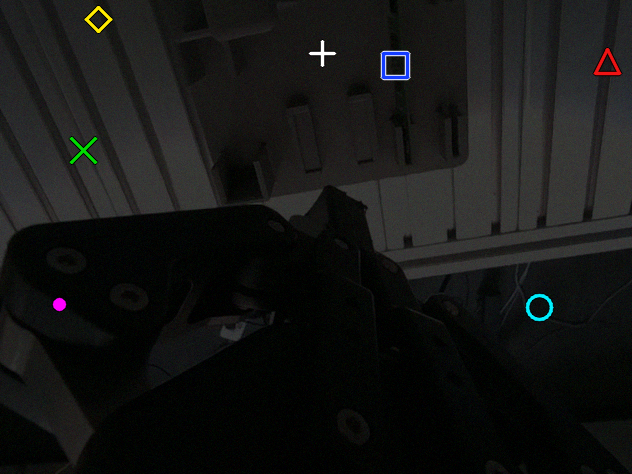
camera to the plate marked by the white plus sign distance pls 31.7 centimeters
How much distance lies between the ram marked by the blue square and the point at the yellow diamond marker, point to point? 22.0 centimeters
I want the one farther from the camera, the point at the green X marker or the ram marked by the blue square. the point at the green X marker
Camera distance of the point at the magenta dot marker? 6.7 centimeters
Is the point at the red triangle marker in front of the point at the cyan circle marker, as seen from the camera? yes
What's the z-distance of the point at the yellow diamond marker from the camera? 31.4 centimeters
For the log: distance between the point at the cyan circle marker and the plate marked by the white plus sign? 144.6 centimeters
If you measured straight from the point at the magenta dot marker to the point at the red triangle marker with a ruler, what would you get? 39.0 centimeters
